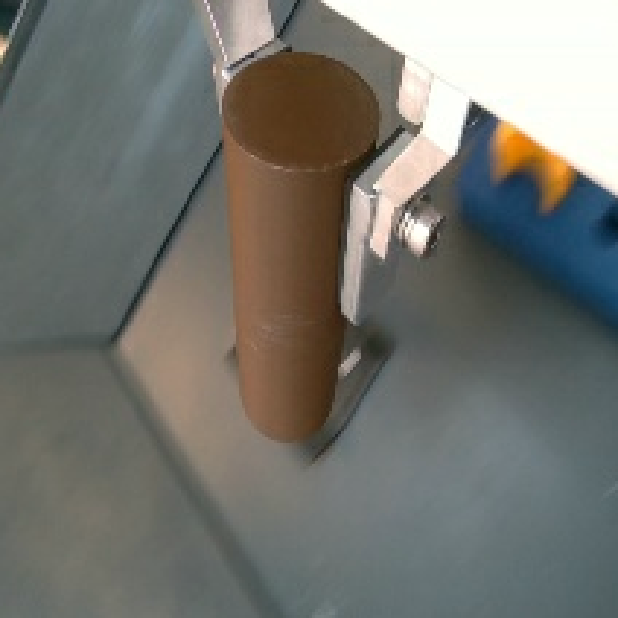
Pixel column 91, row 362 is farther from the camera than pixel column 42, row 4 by 0.088 m.
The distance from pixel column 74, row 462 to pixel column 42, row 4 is 0.360 m.
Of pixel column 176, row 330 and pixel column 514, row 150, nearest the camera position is pixel column 514, row 150.
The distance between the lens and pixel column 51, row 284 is 0.530 m.
